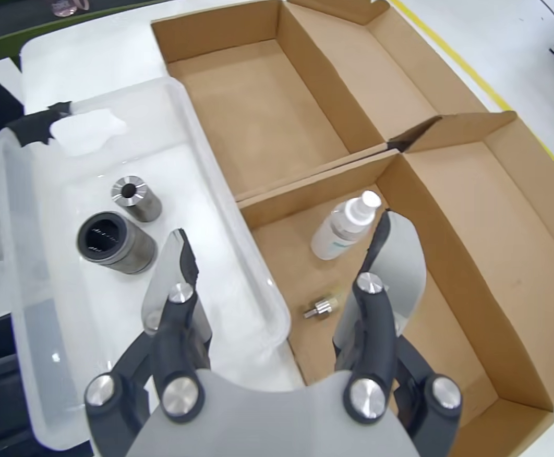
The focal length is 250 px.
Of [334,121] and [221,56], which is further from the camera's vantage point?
[221,56]

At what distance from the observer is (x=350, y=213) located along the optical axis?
206 millimetres

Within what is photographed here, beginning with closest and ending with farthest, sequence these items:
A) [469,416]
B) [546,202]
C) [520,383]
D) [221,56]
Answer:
[520,383]
[469,416]
[546,202]
[221,56]

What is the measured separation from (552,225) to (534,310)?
16.9 cm

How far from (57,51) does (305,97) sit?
443 mm

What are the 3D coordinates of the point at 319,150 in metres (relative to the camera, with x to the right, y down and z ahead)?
(0.060, -0.116, 0.364)

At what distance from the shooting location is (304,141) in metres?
0.368

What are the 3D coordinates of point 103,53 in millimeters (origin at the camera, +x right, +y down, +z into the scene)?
(-302, -302, 412)

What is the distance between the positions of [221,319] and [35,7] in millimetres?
1161

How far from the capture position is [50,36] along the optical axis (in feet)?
1.385

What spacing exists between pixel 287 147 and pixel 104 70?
0.335 m

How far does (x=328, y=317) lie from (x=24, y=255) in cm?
30.4

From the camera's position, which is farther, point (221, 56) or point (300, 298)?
point (221, 56)

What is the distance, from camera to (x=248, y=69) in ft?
1.345

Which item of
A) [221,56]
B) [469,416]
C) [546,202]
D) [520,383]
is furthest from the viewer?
[221,56]

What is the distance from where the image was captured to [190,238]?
313 mm

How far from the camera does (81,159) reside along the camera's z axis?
30.8 cm

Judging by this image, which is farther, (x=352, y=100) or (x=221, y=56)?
(x=221, y=56)

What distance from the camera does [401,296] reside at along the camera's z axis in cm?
8.6

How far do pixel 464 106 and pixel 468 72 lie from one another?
5.029 ft

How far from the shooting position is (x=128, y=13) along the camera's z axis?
448 mm

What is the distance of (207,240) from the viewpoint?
313 millimetres

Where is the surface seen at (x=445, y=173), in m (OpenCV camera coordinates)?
(0.211, -0.070, 0.300)
